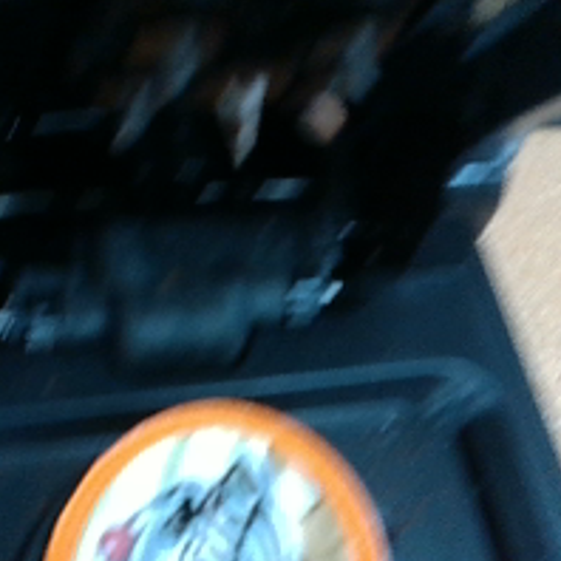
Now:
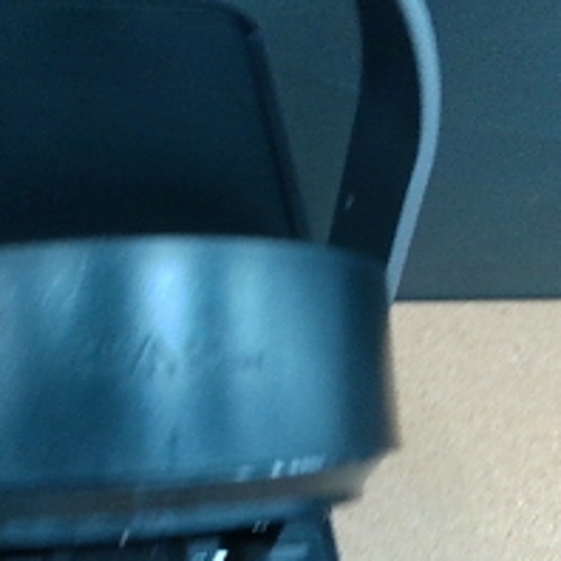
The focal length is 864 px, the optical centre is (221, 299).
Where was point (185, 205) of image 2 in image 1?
out of view
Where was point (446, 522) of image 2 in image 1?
hidden
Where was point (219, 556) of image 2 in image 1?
[329, 292]
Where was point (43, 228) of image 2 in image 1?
out of view
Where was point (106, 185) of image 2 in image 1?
out of view
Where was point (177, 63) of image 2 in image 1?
out of view
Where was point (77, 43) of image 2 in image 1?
out of view
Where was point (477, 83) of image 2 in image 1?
out of view
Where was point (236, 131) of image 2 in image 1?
out of view
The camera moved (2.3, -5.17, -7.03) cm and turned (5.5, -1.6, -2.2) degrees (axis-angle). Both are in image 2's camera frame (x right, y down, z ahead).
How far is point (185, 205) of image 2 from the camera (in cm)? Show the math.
Match in image 1: out of view, so can't triangulate
Estimated depth ~ 24.5 cm
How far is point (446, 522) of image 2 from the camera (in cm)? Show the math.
Match in image 1: hidden, so can't triangulate
Estimated depth ~ 53.4 cm
